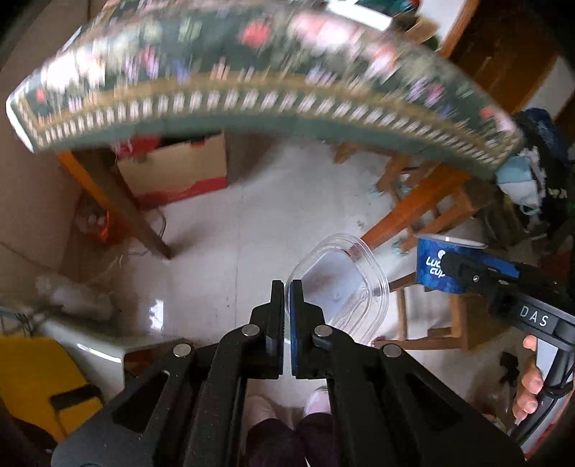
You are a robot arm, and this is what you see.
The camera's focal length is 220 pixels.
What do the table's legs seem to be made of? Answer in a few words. Brown wood
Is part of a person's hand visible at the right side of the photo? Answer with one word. Yes
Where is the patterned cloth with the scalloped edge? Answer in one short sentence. The patterned cloth is on top of the table.
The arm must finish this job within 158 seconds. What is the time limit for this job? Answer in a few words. 158 seconds
Looking at this photo, what's the depth of the dark flowered cloth at (252, 90)? 16 cm
Let me know the depth of the spot at (308, 160). 101 cm
